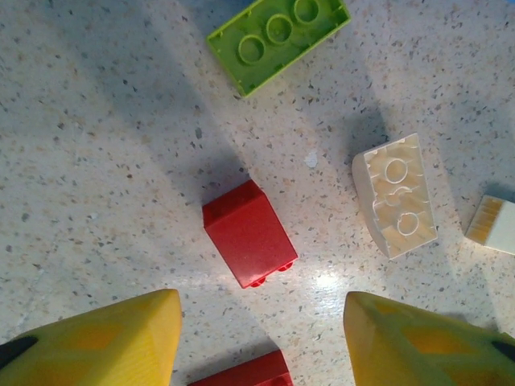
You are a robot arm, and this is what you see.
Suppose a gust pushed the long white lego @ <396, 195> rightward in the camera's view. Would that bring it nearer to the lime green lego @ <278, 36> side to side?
No.
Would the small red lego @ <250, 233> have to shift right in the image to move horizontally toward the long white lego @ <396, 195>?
Yes.
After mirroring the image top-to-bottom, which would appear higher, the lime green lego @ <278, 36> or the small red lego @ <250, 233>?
The small red lego.
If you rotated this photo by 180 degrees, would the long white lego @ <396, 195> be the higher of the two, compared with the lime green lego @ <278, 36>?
Yes.
